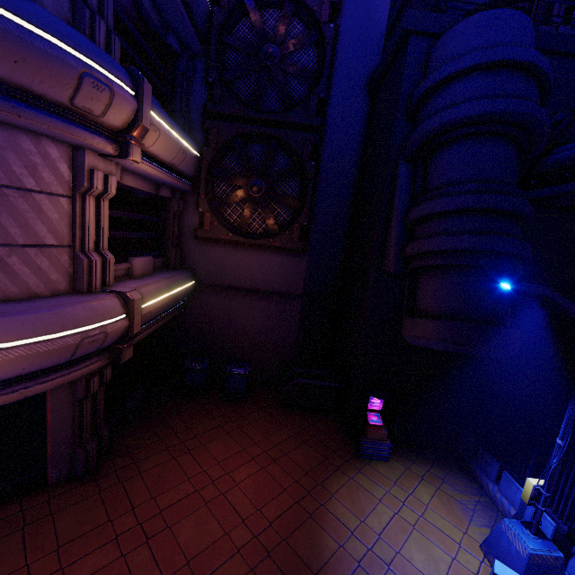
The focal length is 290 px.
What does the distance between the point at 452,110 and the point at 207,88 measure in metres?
8.35

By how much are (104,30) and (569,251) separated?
1381 cm

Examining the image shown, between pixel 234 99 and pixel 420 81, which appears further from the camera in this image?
pixel 234 99

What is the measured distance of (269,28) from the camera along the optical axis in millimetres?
9734

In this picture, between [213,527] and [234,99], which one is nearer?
[213,527]

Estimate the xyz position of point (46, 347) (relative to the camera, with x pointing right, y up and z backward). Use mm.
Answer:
(-4202, -1041, -5008)

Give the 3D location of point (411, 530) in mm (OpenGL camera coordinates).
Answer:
(2952, -5765, -6820)

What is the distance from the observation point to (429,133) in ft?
24.5

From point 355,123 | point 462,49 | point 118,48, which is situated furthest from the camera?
point 355,123

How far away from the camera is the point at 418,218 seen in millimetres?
7648

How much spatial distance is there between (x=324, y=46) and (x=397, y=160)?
4669 millimetres

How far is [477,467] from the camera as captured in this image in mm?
8680

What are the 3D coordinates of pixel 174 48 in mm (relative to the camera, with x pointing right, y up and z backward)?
(-3671, 7795, -9359)

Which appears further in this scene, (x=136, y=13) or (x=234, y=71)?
(x=234, y=71)

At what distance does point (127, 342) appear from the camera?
273 inches

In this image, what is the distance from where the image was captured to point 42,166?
5305 mm

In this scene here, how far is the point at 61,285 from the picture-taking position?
5.99 metres

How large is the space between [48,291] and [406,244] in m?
8.89

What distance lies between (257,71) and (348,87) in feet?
12.0

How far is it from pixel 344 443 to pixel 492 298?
20.8 ft

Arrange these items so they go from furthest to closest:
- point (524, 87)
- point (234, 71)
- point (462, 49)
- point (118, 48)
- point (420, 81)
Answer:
point (234, 71) → point (420, 81) → point (462, 49) → point (524, 87) → point (118, 48)

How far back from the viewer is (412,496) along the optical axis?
7781 mm

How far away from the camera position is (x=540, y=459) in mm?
9945
